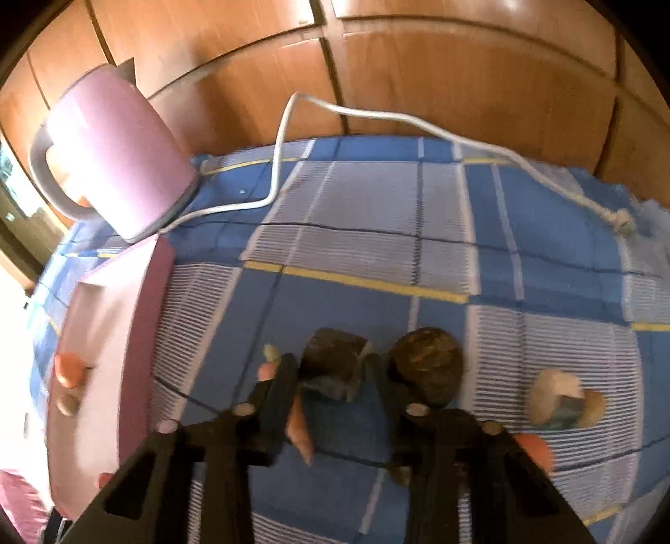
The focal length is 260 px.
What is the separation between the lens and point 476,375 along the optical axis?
0.412 feet

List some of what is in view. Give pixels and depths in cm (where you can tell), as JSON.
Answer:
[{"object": "orange fruit", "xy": [534, 450]}, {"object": "dark round fruit", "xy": [428, 365], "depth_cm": 11.7}, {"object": "carrot", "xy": [298, 422], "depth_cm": 12.2}]

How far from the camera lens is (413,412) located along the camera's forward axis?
0.232 ft

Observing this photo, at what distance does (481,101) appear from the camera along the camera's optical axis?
0.200 m

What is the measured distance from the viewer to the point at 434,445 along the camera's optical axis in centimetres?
5.6

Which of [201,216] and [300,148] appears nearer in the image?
[201,216]

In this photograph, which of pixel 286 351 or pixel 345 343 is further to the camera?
pixel 286 351

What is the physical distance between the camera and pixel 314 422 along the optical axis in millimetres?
129

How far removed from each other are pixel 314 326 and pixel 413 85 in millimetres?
289

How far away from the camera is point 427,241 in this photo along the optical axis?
17.9 centimetres

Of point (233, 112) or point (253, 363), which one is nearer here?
point (253, 363)

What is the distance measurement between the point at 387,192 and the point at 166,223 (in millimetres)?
258

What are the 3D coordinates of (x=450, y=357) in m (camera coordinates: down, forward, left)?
(0.033, 0.116, -0.060)

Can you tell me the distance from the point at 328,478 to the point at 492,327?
0.130 metres

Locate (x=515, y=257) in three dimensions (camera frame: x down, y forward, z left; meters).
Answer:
(-0.026, 0.157, -0.140)

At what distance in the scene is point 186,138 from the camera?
340mm

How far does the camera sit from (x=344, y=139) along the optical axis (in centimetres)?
27.4

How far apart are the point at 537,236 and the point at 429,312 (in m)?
0.126
